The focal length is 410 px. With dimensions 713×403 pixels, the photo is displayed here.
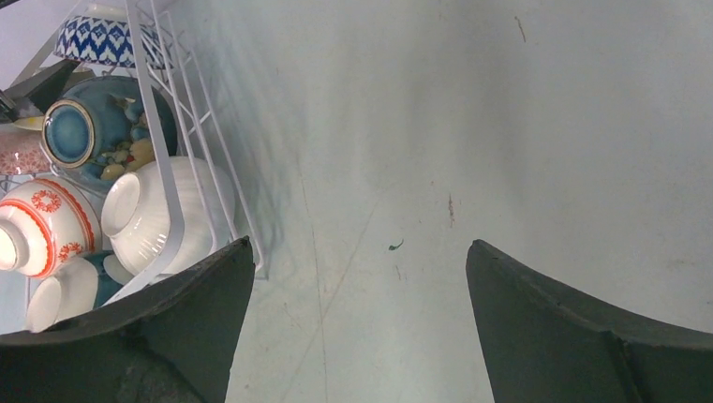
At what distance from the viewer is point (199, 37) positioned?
533 millimetres

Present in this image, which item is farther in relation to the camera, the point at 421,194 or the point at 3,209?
the point at 3,209

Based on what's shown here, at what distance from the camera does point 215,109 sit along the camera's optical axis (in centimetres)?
46.1

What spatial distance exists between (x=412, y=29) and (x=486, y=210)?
0.176 m

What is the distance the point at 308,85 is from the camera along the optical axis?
0.387 m

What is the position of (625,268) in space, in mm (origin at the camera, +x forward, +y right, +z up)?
(208, 142, -35)

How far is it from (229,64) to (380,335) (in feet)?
1.194

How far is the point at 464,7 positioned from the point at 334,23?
0.133 metres

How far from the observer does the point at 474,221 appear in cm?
26.0

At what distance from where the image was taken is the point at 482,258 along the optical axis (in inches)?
5.02

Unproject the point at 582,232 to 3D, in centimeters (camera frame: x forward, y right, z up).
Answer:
(22.5, 12.8, -1.8)

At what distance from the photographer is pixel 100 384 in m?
0.062

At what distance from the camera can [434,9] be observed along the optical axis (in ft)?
1.096

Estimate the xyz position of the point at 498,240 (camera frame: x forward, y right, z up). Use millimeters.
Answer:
(248, 88, -24)

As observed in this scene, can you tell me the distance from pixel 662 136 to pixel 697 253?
0.066 meters

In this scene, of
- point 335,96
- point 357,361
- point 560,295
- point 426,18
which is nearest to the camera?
point 560,295

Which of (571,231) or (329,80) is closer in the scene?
(571,231)

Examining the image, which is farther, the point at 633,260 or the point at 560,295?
the point at 633,260

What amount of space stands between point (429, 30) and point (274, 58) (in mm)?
178

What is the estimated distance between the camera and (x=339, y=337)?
28.6cm

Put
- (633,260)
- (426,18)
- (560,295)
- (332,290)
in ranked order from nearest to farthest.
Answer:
(560,295) → (633,260) → (332,290) → (426,18)

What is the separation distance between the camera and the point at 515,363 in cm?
10.1

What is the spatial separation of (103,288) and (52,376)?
0.333 metres
